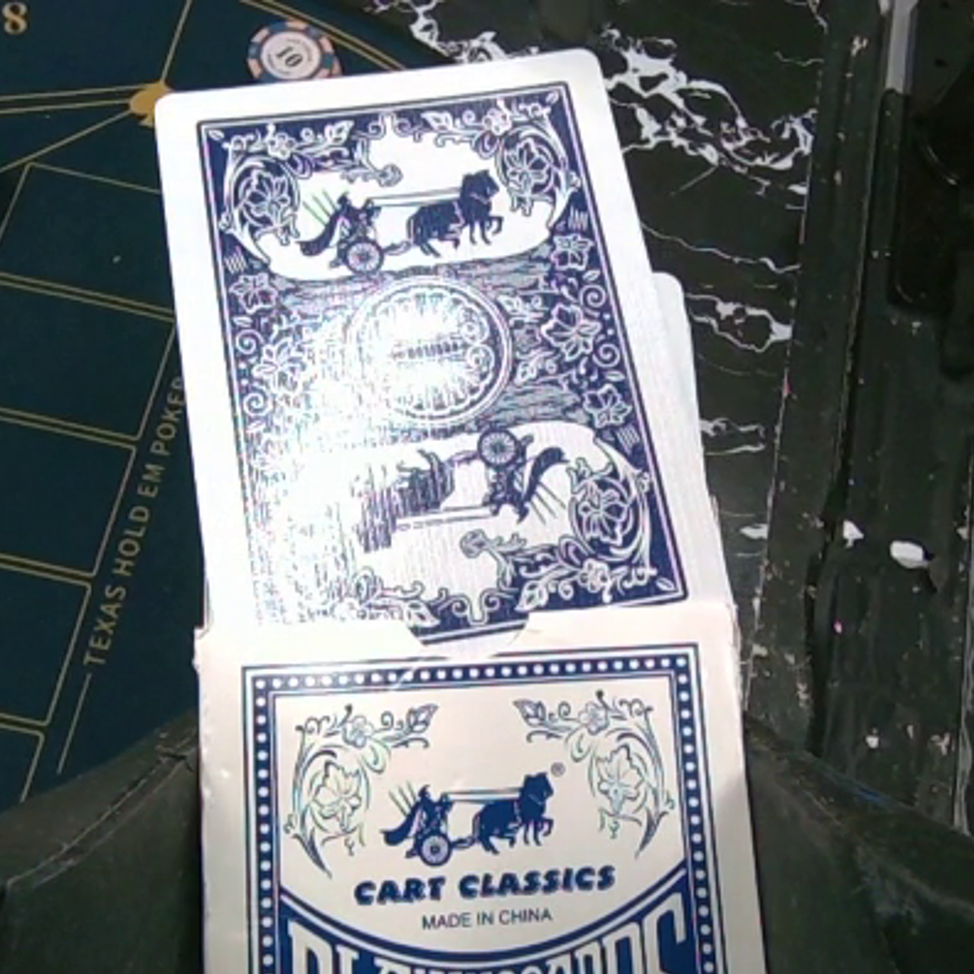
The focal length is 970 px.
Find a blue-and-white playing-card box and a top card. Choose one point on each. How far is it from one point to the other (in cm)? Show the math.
Blue-and-white playing-card box: at (490, 960), depth ~ 10.8 cm
Top card: at (424, 350), depth ~ 12.6 cm
Difference in the image plane ~ 7.3 cm
Depth difference = 12.6 - 10.8 = 1.8 cm
Distance = sqrt(difference in the image plane**2 + depth difference**2) = sqrt(7.3**2 + 1.8**2) = 7.5 cm
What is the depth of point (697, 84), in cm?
50.2
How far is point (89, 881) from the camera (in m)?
0.082
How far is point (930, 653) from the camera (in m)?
0.439
